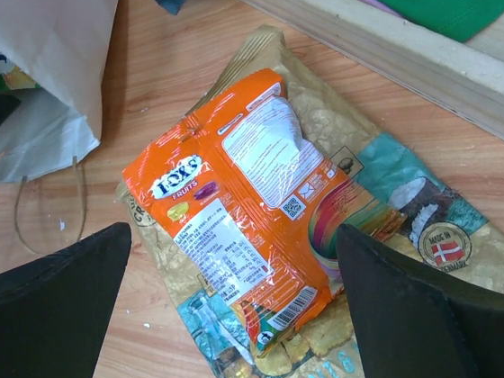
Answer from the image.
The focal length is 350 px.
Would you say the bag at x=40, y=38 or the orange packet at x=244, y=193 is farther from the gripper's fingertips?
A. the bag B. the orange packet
A. the bag
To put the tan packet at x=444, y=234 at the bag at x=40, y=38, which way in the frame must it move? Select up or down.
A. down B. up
B. up
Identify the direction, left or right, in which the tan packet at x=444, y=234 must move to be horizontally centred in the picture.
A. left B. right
A. left
